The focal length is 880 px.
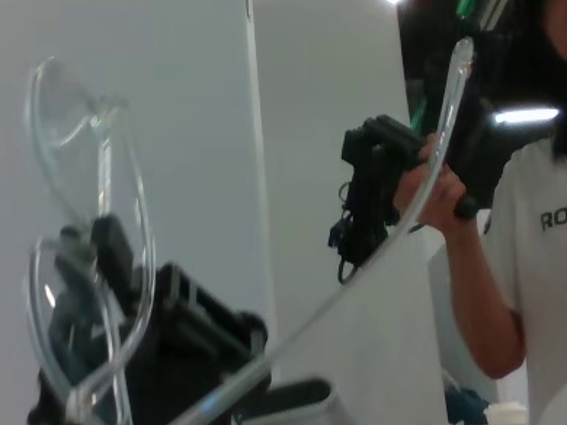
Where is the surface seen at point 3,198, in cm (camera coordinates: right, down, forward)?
(-27.0, -1.3, 84.5)

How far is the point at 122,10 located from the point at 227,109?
0.501 feet

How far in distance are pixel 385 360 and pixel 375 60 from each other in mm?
738

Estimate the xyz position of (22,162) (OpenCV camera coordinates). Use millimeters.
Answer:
(-255, -49, 855)

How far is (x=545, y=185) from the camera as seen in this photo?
3.880 feet

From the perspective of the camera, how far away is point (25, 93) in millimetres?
874

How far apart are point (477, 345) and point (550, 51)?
1.361 ft

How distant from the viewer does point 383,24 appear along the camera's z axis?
7.190ft

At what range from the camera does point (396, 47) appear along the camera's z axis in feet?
7.128

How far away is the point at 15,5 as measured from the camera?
89.7cm

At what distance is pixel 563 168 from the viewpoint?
1.175 meters

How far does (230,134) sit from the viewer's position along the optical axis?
871 millimetres

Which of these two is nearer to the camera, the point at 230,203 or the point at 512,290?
the point at 230,203

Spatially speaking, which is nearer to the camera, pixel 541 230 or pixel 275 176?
pixel 541 230

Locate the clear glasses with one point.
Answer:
(93, 271)

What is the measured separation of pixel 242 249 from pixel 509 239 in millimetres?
496

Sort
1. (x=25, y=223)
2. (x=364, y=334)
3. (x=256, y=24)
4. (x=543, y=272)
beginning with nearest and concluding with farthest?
(x=25, y=223) → (x=543, y=272) → (x=364, y=334) → (x=256, y=24)

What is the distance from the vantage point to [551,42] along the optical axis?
3.997 feet
